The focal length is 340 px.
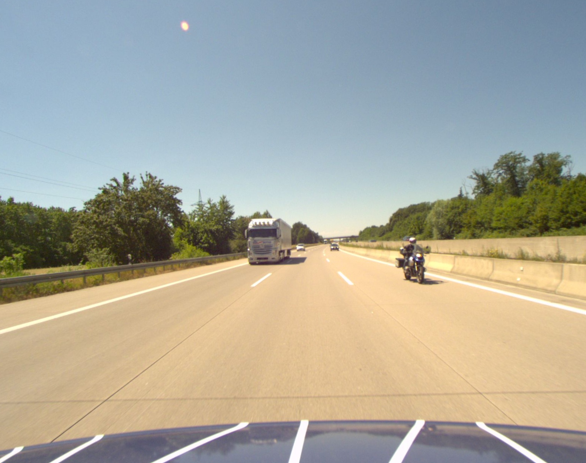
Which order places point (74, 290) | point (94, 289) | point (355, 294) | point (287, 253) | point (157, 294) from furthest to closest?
point (287, 253)
point (94, 289)
point (74, 290)
point (157, 294)
point (355, 294)

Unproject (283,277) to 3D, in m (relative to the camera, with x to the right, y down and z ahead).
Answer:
(-0.47, 2.35, 16.99)

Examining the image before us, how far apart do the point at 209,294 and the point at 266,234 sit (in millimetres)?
18251

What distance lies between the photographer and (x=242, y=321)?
7505 millimetres

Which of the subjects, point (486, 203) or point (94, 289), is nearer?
point (94, 289)

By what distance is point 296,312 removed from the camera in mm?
8357

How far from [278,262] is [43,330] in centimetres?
2116

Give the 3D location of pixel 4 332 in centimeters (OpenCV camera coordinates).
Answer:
(-607, 214, 730)

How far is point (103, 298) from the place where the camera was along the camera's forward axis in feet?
38.7

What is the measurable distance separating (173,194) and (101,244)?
24.9 feet

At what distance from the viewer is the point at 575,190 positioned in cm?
4198

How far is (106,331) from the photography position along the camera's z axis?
701 cm

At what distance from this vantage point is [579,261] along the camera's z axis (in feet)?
36.7

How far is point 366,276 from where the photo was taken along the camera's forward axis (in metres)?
16.6

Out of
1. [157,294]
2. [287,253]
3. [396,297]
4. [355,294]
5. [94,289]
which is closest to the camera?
[396,297]

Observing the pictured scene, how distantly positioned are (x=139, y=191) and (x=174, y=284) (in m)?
16.1

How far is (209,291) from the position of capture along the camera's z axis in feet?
42.1

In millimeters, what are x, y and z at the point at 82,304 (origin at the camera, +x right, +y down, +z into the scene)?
(-6542, 2278, 10750)

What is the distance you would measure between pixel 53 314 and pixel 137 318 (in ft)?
9.06

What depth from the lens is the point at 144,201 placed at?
28.7m

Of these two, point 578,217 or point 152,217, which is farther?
point 578,217

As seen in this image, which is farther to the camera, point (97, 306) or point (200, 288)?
point (200, 288)

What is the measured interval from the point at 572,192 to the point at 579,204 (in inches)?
90.8
